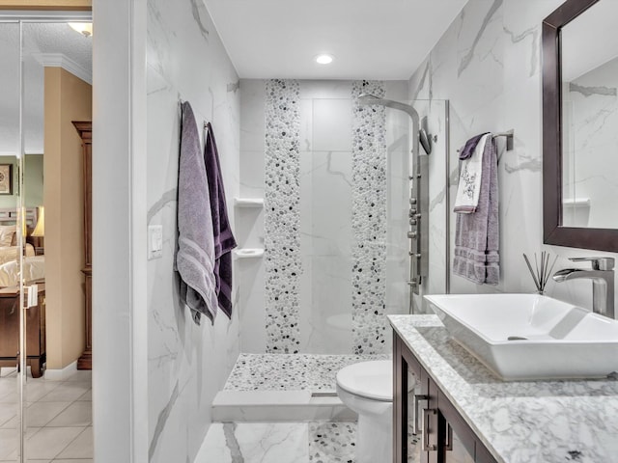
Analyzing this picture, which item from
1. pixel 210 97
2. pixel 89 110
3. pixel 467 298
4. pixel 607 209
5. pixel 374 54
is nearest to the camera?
pixel 607 209

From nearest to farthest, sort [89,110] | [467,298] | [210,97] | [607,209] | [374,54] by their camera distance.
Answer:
[607,209]
[467,298]
[89,110]
[210,97]
[374,54]

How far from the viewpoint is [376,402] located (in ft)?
5.84

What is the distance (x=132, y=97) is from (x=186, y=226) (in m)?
0.57

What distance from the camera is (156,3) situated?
1.47 meters

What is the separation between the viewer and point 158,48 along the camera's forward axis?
1490 millimetres

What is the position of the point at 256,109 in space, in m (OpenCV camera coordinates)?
(-0.45, -1.04, 3.20)

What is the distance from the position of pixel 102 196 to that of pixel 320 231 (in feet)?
5.04

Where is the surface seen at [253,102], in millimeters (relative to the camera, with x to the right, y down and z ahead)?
(-474, -1101, 3215)

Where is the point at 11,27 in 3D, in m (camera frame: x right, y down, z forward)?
(-1.28, -0.88, 1.62)

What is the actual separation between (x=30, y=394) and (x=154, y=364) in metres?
0.68

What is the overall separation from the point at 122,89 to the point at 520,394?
1463mm

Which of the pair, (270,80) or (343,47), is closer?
(343,47)

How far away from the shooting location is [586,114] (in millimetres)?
1230

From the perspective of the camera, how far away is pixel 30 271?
1.64 m

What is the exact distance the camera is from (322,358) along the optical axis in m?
2.67

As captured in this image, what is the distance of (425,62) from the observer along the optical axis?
2840 millimetres

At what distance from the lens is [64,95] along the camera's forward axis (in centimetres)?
164

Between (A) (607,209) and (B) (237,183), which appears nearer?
(A) (607,209)

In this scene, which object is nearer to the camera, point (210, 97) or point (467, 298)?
point (467, 298)

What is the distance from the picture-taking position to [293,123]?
2.89 meters

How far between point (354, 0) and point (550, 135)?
1353 millimetres

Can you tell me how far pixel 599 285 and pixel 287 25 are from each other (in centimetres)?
217
